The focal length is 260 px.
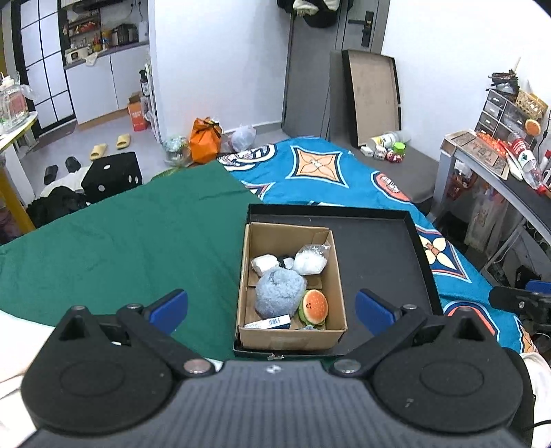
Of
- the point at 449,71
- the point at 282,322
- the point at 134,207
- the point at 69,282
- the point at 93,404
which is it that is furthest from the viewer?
the point at 449,71

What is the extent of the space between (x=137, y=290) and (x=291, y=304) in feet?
1.02

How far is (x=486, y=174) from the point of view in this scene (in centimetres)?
45.5

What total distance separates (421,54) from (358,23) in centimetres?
39.6

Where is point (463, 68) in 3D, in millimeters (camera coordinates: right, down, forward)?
(756, -636, 644)

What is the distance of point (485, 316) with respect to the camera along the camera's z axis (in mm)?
424

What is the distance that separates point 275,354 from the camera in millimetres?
371

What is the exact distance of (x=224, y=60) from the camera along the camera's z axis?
1349mm

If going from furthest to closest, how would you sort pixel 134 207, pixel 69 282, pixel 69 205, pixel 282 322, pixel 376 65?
pixel 69 205, pixel 376 65, pixel 134 207, pixel 69 282, pixel 282 322

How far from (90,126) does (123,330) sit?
2852mm

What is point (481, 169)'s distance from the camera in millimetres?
461

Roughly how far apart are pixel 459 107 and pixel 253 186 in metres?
0.90

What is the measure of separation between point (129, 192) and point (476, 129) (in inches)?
45.08

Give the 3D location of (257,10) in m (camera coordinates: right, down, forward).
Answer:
(-0.091, -1.373, 1.169)

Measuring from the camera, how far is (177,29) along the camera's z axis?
105.7 centimetres

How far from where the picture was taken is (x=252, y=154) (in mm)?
799

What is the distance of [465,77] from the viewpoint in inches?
25.87

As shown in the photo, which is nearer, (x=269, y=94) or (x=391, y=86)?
(x=391, y=86)

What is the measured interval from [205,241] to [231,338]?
23.3cm

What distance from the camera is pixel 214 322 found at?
42.4 cm

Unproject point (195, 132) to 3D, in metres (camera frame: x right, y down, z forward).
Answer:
(-0.467, -0.594, 1.442)

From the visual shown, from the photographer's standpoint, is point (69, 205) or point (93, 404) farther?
point (69, 205)

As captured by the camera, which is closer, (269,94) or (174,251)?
(174,251)
